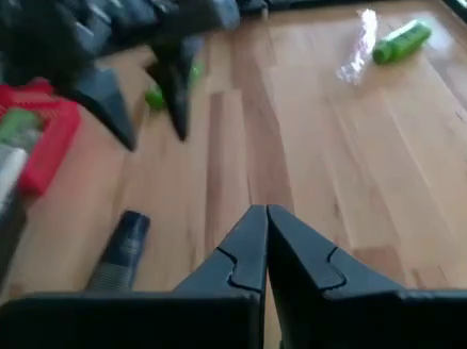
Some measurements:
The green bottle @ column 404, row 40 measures 40 millimeters across.
